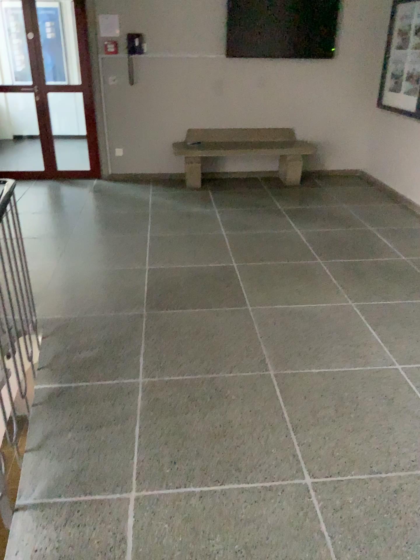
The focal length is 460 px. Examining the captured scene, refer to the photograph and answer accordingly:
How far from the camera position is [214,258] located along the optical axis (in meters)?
3.76

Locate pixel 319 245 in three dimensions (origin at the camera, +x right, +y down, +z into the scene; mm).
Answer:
(954, -250, 4020)

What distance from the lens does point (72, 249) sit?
12.7ft

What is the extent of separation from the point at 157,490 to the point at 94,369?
85 centimetres

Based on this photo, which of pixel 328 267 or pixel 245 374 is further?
pixel 328 267

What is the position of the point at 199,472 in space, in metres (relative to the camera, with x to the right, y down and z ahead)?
(-0.04, 0.79, 1.86)

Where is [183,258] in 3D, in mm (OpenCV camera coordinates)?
(-204, -127, 3748)

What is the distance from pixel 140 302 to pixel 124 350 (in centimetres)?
55

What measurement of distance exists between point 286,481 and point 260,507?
163mm

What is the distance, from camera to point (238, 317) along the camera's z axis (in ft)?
9.68

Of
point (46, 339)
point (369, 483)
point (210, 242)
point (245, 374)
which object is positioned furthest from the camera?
point (210, 242)

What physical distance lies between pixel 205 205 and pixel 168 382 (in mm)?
2877

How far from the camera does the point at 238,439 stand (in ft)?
6.63

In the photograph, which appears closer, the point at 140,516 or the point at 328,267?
the point at 140,516

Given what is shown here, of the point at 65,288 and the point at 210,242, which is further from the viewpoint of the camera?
the point at 210,242

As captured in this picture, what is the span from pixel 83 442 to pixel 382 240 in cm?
313

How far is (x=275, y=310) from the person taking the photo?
3031 mm

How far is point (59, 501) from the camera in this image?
174 centimetres

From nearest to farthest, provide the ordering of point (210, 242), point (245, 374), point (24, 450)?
1. point (24, 450)
2. point (245, 374)
3. point (210, 242)

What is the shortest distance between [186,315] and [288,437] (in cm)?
115

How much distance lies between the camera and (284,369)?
2.47m

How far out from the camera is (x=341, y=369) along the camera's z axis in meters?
2.47

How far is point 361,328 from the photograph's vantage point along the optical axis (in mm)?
2842
